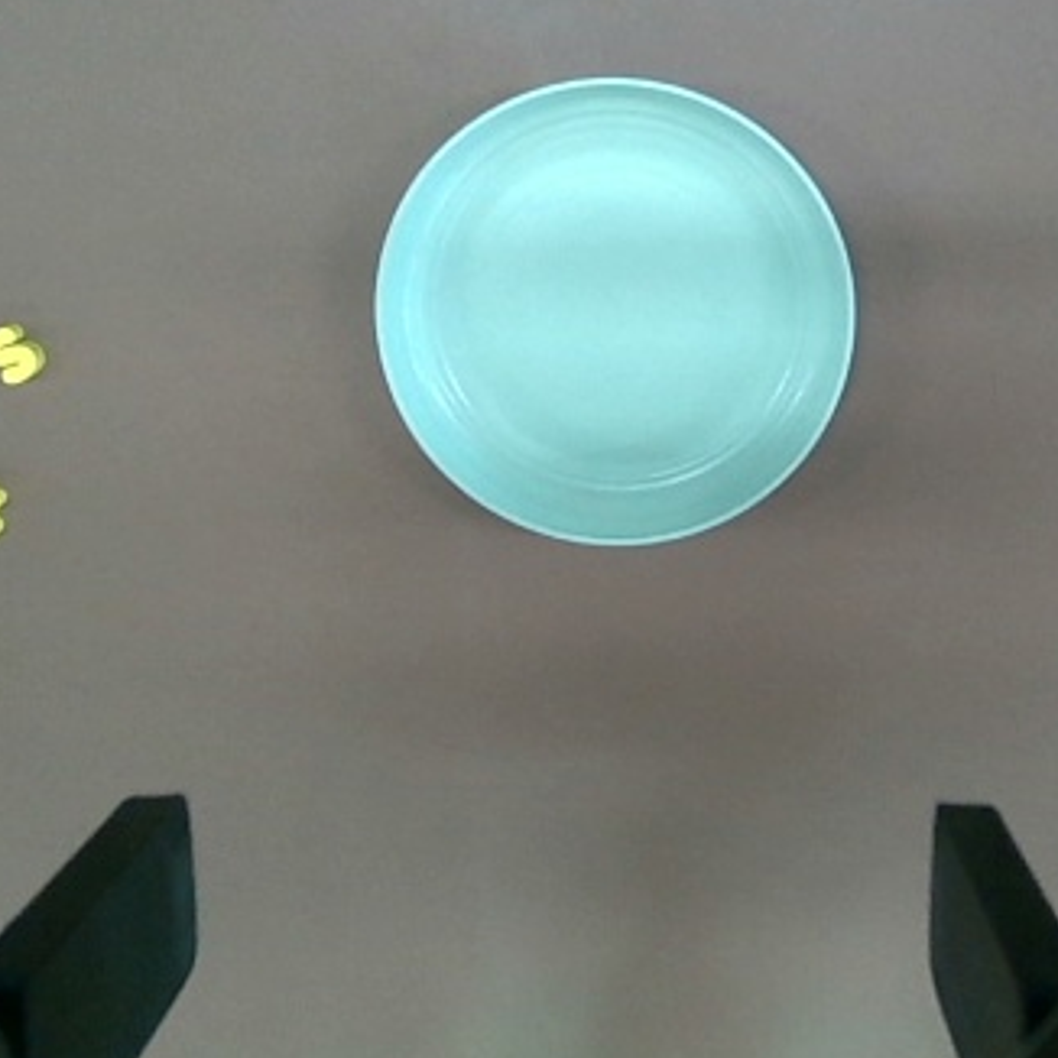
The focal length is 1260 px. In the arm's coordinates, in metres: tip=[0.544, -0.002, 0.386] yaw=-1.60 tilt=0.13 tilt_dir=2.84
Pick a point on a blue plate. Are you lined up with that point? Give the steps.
Blue plate: pixel (611, 270)
Where the gripper would land: (658, 295)
Error right in the image ≈ -0.020 m
Error up in the image ≈ 0.010 m
Image right, in the arm's axes = (cos(yaw), sin(yaw)) = (cos(-1.60), sin(-1.60)) = (-0.029, -1.000)
Image up, in the arm's axes = (-sin(yaw), cos(yaw)) = (1.000, -0.029)
Move = error right · image right + error up · image up = -0.020 · (-0.029, -1.000) + 0.010 · (1.000, -0.029) = (0.011, 0.020) m
Goal = tip + move = (0.544, -0.002) + (0.011, 0.020) = (0.555, 0.018) m
Distance to move = √(0.011² + 0.020²) = 0.023 m
Lined up (within 0.02 m)? 0.023 ≥ 0.02, so no
